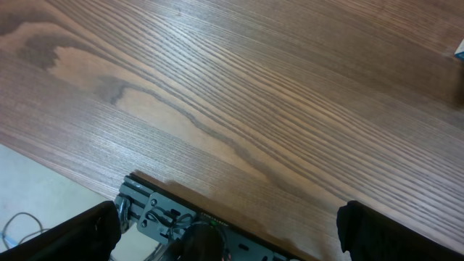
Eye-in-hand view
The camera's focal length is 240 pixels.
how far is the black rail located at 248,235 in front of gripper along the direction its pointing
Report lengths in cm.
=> 16.4 centimeters.
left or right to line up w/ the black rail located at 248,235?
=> Right.
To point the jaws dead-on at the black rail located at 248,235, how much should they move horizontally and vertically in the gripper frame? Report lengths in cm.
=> Right: 2.2 centimeters / down: 20.9 centimeters.
